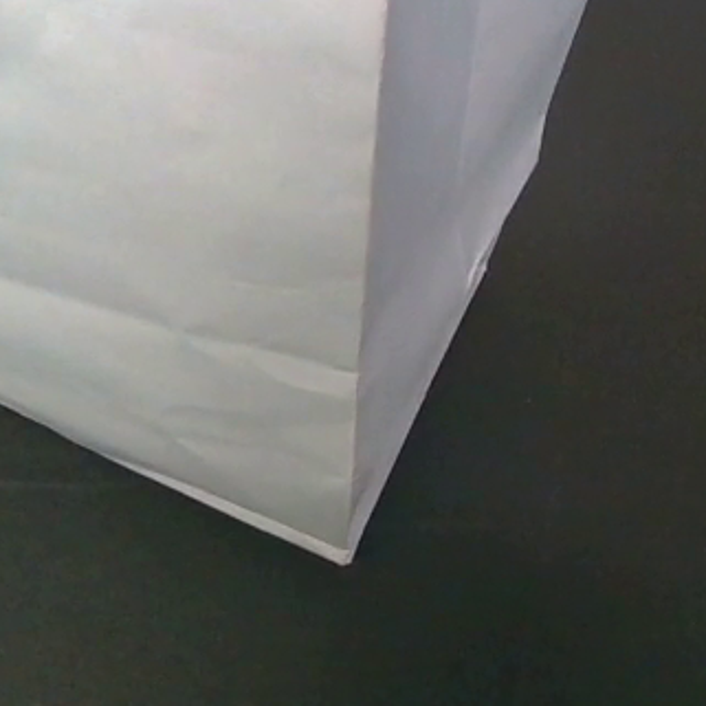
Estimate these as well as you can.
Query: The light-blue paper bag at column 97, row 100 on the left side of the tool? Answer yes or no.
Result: yes
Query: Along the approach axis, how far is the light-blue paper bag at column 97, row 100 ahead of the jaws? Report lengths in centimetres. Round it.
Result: approximately 4 cm
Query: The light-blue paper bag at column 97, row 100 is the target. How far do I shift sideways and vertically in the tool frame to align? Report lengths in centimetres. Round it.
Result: 4 cm to the left and 5 cm up
